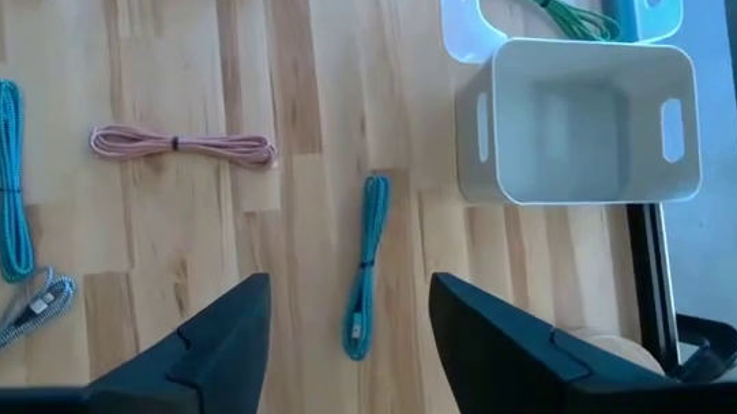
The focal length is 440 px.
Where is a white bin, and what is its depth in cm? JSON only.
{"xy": [574, 136], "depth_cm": 45.5}
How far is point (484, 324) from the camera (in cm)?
7.9
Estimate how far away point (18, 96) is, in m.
0.375
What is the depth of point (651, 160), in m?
0.424
